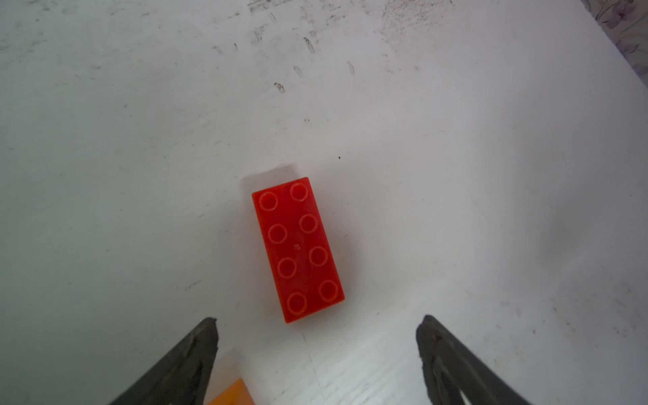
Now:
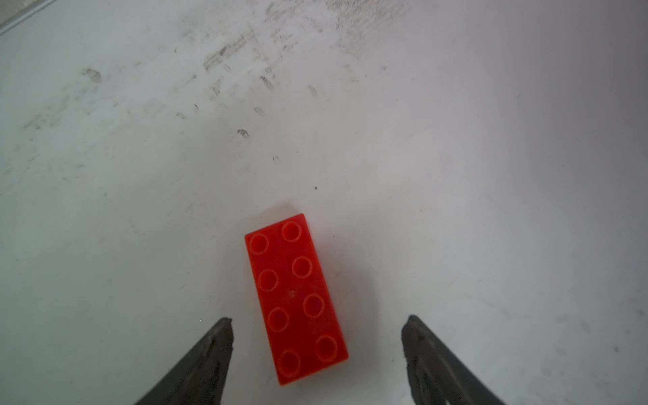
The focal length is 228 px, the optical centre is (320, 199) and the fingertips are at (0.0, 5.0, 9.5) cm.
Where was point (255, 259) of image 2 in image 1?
[265, 215]
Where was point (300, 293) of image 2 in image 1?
[306, 245]
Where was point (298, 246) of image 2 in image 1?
[305, 205]
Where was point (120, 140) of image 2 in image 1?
[147, 54]
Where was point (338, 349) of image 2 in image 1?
[338, 291]
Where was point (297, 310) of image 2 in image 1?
[304, 259]
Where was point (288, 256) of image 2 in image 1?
[296, 213]
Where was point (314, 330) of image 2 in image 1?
[318, 276]
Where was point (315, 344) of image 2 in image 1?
[319, 287]
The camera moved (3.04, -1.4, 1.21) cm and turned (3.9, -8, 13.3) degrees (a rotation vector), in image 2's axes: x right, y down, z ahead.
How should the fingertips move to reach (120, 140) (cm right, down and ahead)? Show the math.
Match in image 1: (147, 54)
Lens distortion: small
Corrected for the turn = (147, 54) rotated by (-3.9, 8, -13.3) degrees = (174, 121)
Shift in x = 174 - 120 = 54 px
Pixels from centre = 174 - 320 = -146 px
Depth = (focal length * move right - pixels from centre * move ahead) / shift = (228 * 3.04 - (-146) * 1.21) / 54 = (693.12 - (-176.66)) / 54 = 869.78 / 54 = 16.1 cm
Right of the camera ≈ -14.2 cm
Down from the camera ≈ -3.9 cm
Offset = (right, down, depth) - fingertips = (-14.2, -3.9, 16.1) - (0.0, 5.0, 9.5) = (-14.2, -8.9, 6.6) cm
Between the fingers? no
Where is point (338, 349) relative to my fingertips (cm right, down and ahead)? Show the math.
Match in image 1: (338, 291)
Lens distortion: small
Corrected for the turn = (338, 291) rotated by (-3.9, 8, -13.3) degrees = (395, 301)
Shift in x = 395 - 338 = 57 px
Pixels from centre = 395 - 320 = 75 px
Depth = (focal length * move right - pixels from centre * move ahead) / shift = (228 * 3.04 - 75 * 1.21) / 57 = (693.12 - 90.75) / 57 = 602.37 / 57 = 10.6 cm
Right of the camera ≈ 0.8 cm
Down from the camera ≈ 6.6 cm
Offset = (right, down, depth) - fingertips = (0.8, 6.6, 10.6) - (0.0, 5.0, 9.5) = (0.8, 1.6, 1.1) cm
Between the fingers? no
